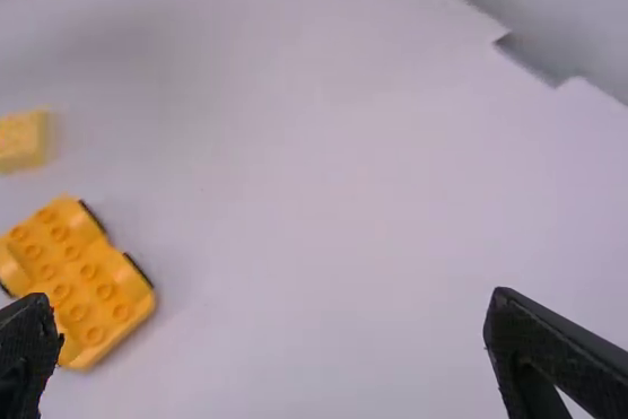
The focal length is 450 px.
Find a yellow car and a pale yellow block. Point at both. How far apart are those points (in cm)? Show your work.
Yellow car: pixel (59, 254), depth ≈ 25.0 cm
Pale yellow block: pixel (19, 136), depth ≈ 29.9 cm
Gap across the image ≈ 8.5 cm
Depth gap = 29.9 − 25.0 = 4.9 cm
Total distance = √(gap across the image² + depth gap²) = √(8.5² + 4.9²) = 9.8 cm
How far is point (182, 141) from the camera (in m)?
0.32
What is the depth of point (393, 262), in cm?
27.5
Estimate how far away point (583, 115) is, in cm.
34.7
